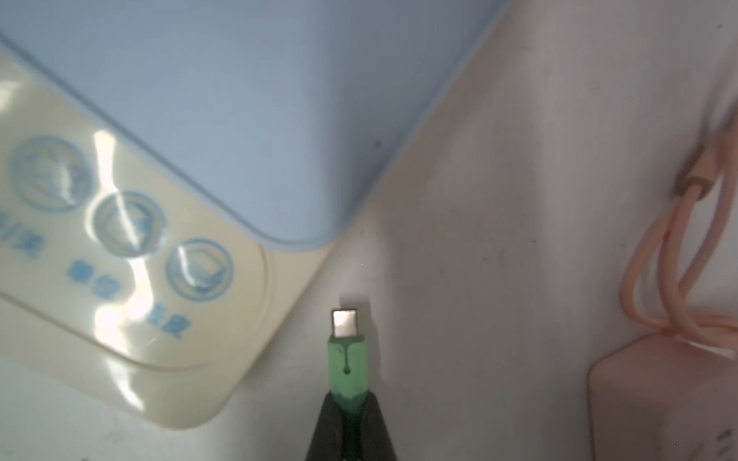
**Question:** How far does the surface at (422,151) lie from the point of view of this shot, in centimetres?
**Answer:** Its depth is about 9.2 centimetres.

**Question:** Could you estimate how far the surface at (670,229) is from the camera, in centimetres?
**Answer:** Estimated at 13.2 centimetres.

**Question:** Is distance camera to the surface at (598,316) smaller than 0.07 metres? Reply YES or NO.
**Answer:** NO

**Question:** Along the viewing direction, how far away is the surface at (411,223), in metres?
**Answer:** I'd say 0.095 metres.

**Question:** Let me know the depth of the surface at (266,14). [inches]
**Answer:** Somewhere near 2.3 inches.

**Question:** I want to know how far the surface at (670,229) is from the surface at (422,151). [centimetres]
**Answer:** 11.5 centimetres or so.

